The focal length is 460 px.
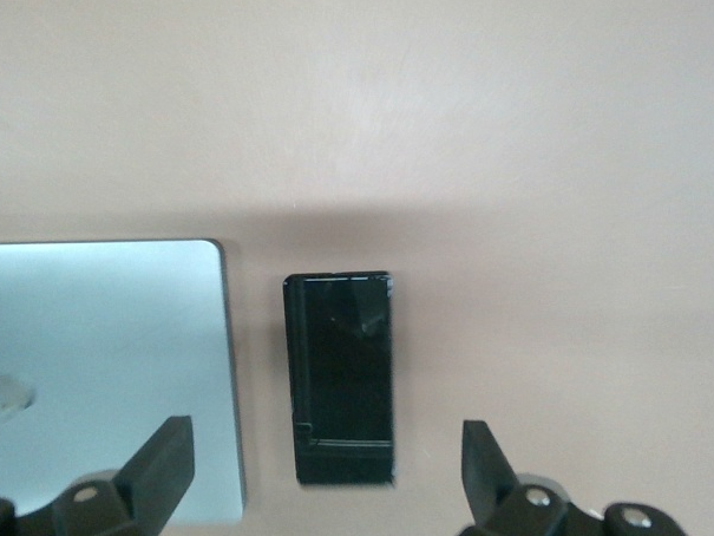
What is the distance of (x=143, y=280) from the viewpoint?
11.51 inches

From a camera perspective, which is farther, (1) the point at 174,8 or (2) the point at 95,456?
(2) the point at 95,456

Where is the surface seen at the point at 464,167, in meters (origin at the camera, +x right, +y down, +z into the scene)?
(0.067, -0.063, 0.282)

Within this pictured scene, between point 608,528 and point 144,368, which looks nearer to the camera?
point 608,528

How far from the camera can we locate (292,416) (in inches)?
12.28

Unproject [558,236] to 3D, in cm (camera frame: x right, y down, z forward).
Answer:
(13.0, -2.0, 29.0)

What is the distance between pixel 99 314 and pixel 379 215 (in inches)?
7.60

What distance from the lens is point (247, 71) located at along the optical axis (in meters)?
0.27

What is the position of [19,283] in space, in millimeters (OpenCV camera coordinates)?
(-218, 10, 295)

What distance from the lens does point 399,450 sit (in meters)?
0.33

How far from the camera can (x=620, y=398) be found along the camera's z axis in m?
0.31

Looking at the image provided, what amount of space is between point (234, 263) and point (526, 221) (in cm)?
19.0

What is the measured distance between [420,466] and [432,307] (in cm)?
12.0

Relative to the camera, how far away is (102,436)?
317 millimetres

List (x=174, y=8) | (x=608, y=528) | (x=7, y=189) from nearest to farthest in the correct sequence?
(x=608, y=528) → (x=174, y=8) → (x=7, y=189)

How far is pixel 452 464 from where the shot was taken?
0.33 m

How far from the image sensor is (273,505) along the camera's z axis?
33.6 centimetres

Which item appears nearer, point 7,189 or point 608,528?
point 608,528

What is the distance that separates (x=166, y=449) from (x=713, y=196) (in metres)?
0.33

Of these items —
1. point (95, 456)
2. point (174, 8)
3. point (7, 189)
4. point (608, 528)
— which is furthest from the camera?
point (95, 456)

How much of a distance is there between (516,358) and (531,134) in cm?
14.7

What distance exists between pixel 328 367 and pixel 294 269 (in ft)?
0.23

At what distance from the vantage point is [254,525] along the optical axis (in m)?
0.34
